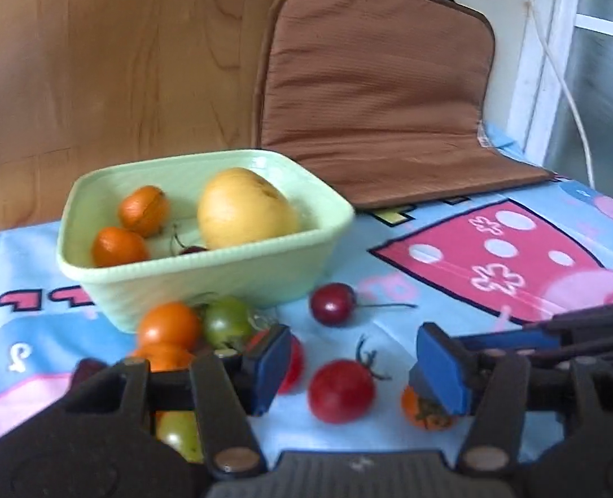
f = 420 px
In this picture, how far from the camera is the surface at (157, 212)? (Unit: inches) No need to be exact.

12 in.

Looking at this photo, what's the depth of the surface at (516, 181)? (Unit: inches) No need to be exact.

17 in.

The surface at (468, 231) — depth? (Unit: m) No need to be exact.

0.34 m.

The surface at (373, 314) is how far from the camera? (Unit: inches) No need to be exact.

10 in.

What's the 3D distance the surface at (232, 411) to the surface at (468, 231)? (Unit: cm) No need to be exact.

31 cm.

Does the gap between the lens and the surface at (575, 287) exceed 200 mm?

Yes.

